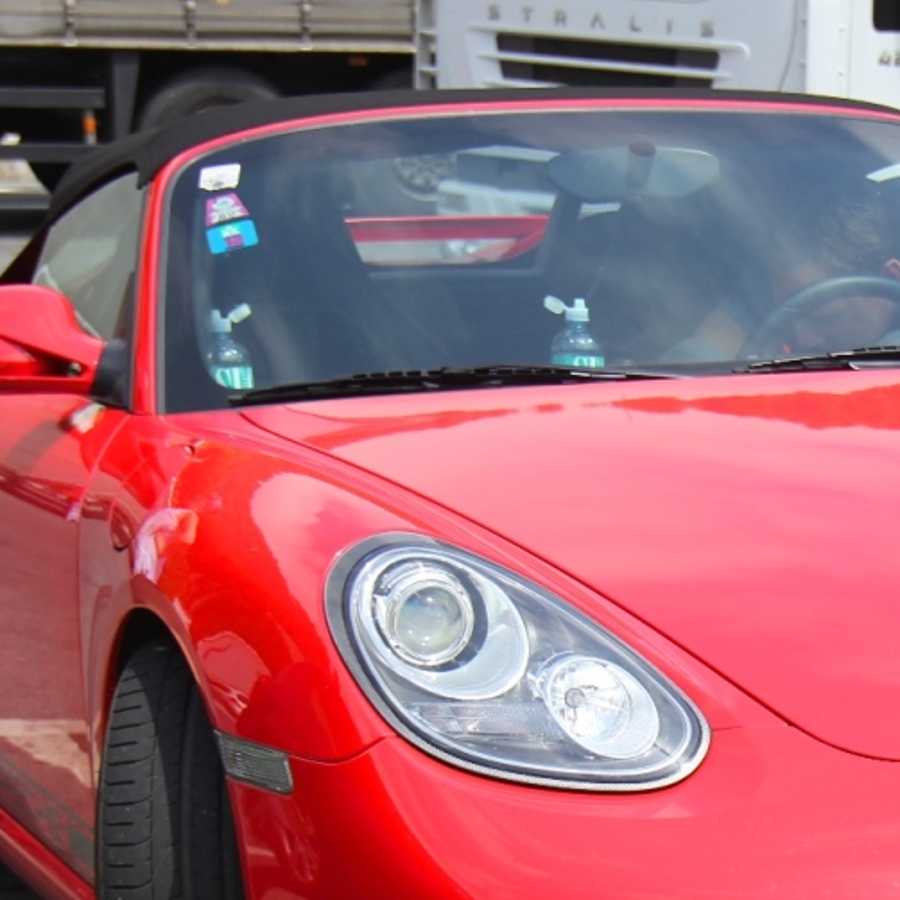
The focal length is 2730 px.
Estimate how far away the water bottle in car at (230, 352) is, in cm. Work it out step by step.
Endpoints: (237, 303), (241, 390)
True size: about 11.2 cm
Size in the image = sqrt((241 - 237)^2 + (390 - 303)^2) = 87 px
Distance from the camera = focal length * true size / size in the image = 2730 * 11.2 / 87 = 351.4 cm
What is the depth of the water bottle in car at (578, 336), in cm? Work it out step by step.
Endpoints: (577, 296), (577, 368)
True size: about 9.5 cm
Size in the image = 368 - 296 = 72 px
Distance from the camera = focal length * true size / size in the image = 2730 * 9.5 / 72 = 360.2 cm
